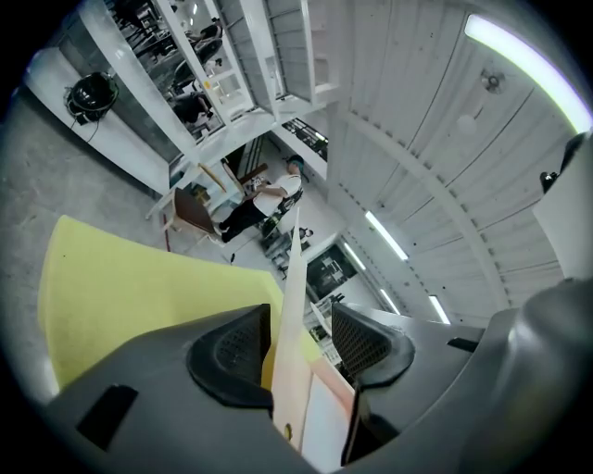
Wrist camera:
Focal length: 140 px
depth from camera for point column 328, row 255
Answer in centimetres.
601.7cm

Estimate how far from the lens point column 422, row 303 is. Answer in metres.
3.003m

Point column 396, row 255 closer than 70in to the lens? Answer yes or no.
no

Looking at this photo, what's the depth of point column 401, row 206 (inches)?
88.6in

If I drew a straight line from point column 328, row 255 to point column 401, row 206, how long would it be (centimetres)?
406.4cm

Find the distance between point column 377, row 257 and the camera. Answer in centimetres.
428.6cm

